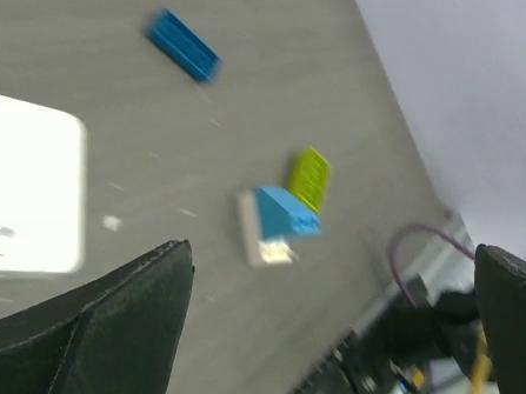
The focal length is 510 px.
how far away is the teal block from the camera in this shot
Answer in millimeters. A rough figure will do. Just the number.
415
Jaw opening for the teal block in millimeters? A rough figure will do. Just the number.
45
